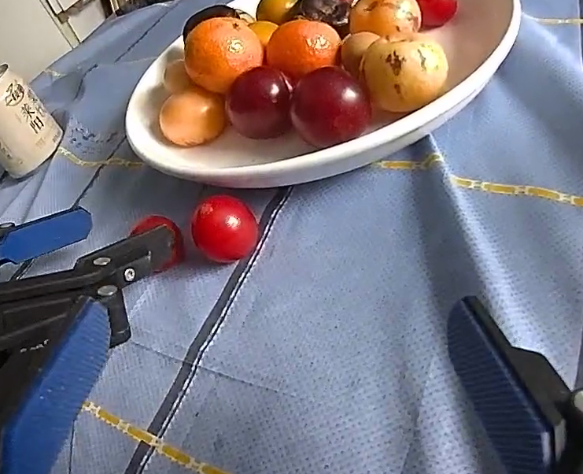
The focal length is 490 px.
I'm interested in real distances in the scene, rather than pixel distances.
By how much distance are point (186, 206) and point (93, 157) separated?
14.0 cm

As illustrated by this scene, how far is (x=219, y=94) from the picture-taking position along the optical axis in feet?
0.913

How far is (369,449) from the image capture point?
0.149 m

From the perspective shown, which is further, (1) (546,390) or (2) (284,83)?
(2) (284,83)

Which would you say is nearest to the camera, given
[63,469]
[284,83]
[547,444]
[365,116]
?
[547,444]

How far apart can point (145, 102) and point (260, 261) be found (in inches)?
6.29

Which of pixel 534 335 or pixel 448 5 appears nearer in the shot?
pixel 534 335

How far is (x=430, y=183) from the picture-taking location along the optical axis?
0.209 m

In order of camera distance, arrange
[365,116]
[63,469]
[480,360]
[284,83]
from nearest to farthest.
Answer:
[480,360], [63,469], [365,116], [284,83]

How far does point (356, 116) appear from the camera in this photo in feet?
0.714

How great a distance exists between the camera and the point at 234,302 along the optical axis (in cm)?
21.2

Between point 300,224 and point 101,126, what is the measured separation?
9.95 inches

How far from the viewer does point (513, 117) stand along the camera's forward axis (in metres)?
0.218

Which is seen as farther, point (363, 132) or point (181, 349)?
point (363, 132)

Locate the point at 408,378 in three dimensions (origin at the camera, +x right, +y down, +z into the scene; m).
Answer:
(0.041, 0.050, 0.160)

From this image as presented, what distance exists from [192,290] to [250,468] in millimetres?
94

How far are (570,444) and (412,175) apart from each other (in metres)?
0.169

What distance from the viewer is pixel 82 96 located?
0.424 metres

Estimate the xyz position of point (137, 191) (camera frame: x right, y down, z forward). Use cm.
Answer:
(-9.8, -2.8, 29.7)

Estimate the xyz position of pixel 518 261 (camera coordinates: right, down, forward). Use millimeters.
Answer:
(87, 11, 171)

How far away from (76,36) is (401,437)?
5.510 ft

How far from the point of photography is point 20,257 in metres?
0.223

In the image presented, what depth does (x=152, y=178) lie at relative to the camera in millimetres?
301
